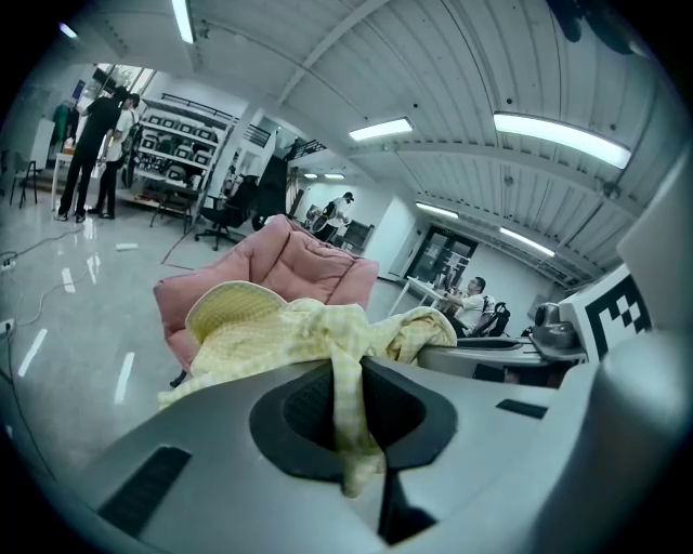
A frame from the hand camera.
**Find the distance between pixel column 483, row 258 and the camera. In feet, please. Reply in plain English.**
12.3 feet.

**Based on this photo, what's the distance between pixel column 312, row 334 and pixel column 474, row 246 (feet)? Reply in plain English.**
Looks like 17.1 feet.

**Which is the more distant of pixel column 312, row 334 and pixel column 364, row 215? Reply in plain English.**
Pixel column 364, row 215 is more distant.

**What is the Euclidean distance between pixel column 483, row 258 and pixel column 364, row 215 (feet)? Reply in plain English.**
approx 11.6 feet

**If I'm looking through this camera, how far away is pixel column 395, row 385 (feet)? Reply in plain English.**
The camera is 0.2 feet from pixel column 395, row 385.

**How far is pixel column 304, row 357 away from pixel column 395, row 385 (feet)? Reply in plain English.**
I get 0.2 feet.

